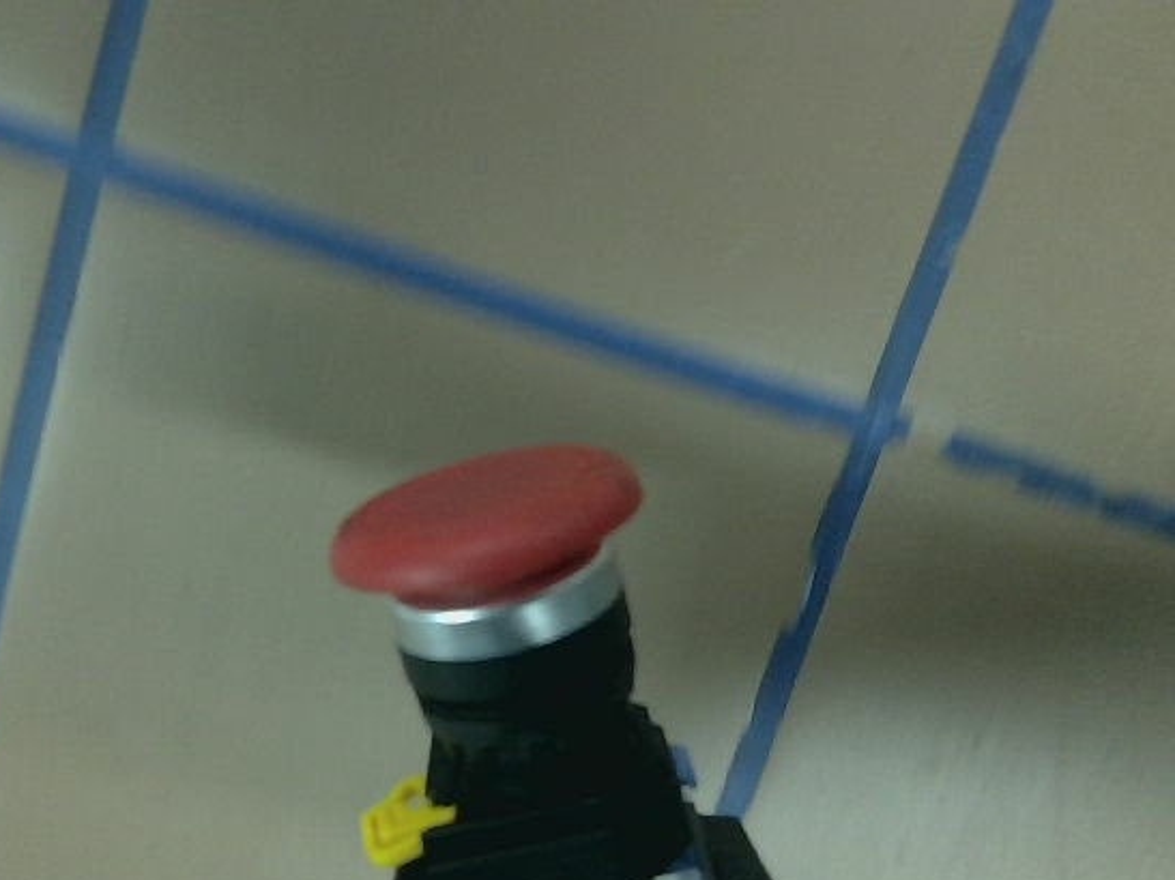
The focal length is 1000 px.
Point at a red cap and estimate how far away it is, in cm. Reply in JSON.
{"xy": [495, 526], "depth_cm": 13.4}
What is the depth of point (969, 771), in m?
0.31
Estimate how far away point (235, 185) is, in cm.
29.7
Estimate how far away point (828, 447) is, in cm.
30.2
